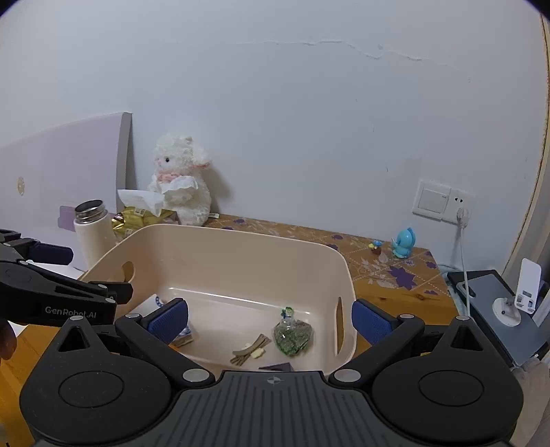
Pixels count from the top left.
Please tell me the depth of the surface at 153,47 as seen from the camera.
493 millimeters
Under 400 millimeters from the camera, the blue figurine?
nope
